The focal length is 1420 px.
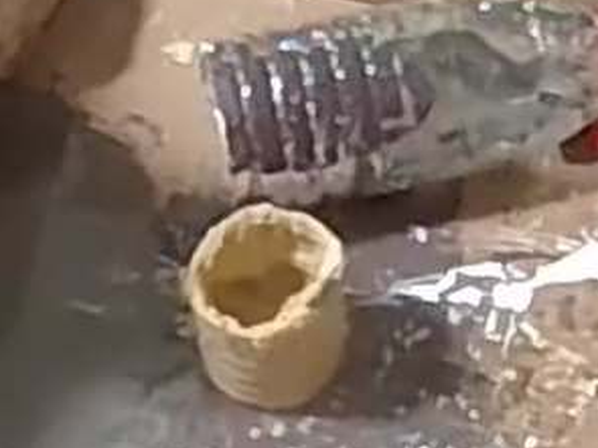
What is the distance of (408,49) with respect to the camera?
0.658m

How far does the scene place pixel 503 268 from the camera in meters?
0.694

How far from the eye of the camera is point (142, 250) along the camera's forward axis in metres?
0.709

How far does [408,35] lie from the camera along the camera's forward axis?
2.183ft

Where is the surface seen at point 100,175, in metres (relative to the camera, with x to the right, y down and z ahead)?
(-0.098, -0.025, 0.734)

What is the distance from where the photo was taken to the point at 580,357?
66.7cm

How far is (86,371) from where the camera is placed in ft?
2.211

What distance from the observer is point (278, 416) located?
2.159ft

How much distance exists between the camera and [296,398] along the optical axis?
0.660 m

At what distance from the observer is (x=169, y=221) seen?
716mm
